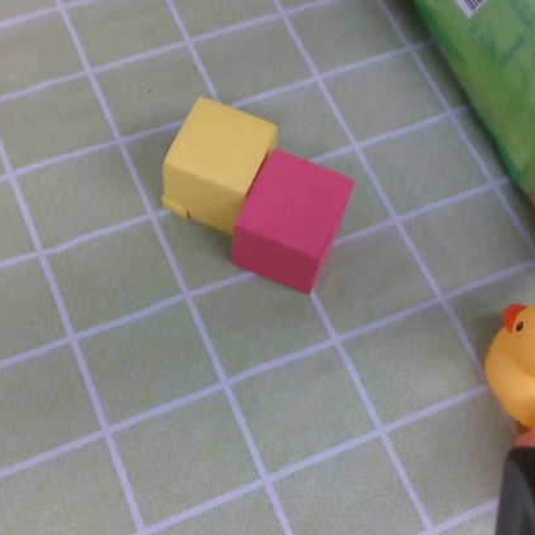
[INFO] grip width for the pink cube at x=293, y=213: 0.037 m.
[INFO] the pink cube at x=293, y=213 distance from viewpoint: 0.300 m.
